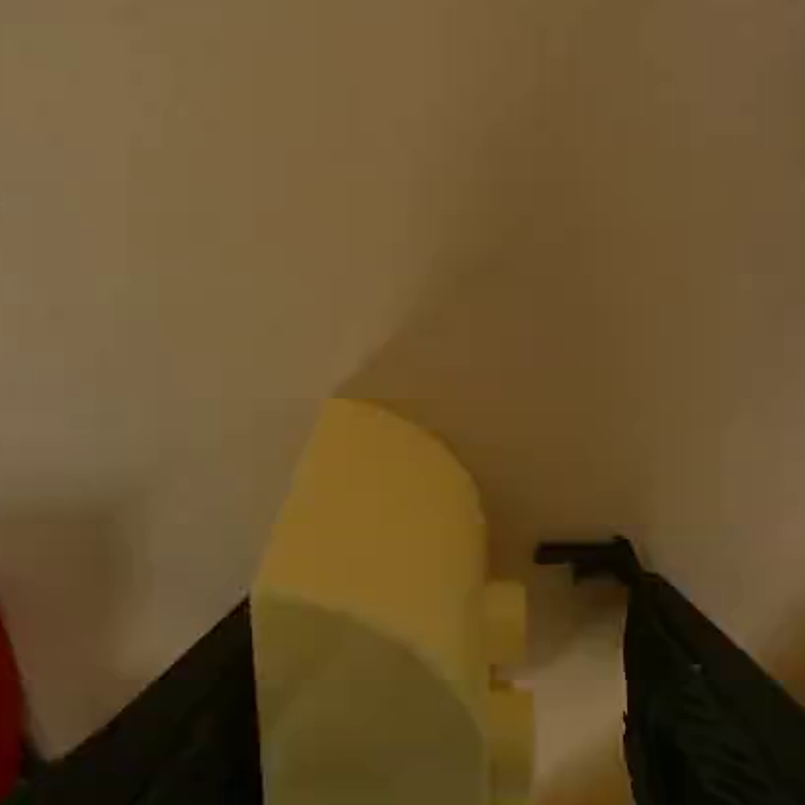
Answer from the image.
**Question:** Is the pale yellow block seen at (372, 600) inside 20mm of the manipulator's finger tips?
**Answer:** No.

